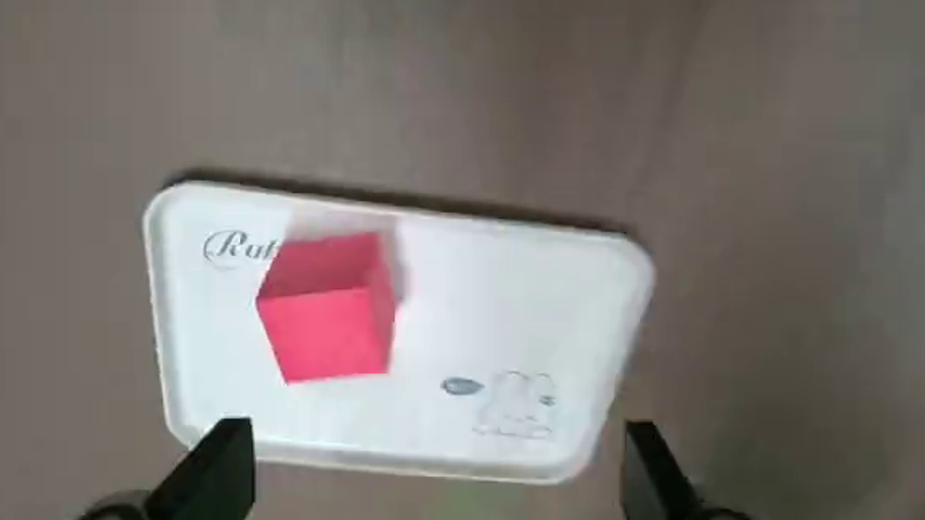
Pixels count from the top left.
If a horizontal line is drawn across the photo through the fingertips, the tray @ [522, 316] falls above it.
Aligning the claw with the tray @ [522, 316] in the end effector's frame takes 36 mm right and 43 mm down.
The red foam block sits 204 mm from the gripper's fingertips.
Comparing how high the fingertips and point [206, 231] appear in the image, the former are lower.
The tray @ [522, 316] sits 272 mm from the gripper's fingertips.
